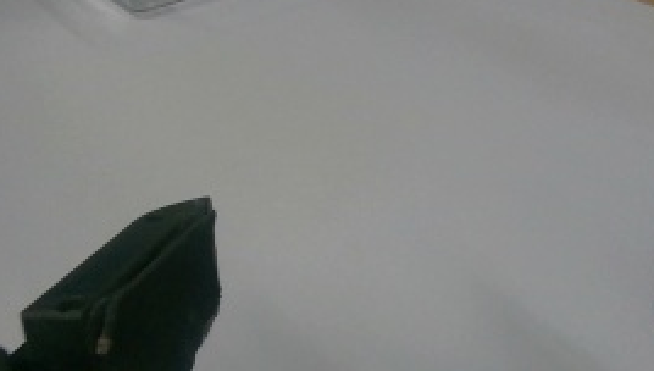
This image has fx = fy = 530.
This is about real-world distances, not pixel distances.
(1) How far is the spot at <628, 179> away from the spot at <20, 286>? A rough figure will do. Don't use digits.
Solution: Twenty-five centimetres.
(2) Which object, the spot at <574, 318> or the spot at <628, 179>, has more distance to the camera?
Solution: The spot at <628, 179>.
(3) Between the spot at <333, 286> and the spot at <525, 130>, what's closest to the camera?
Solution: The spot at <333, 286>.
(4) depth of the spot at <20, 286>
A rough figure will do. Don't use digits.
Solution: Twenty centimetres.
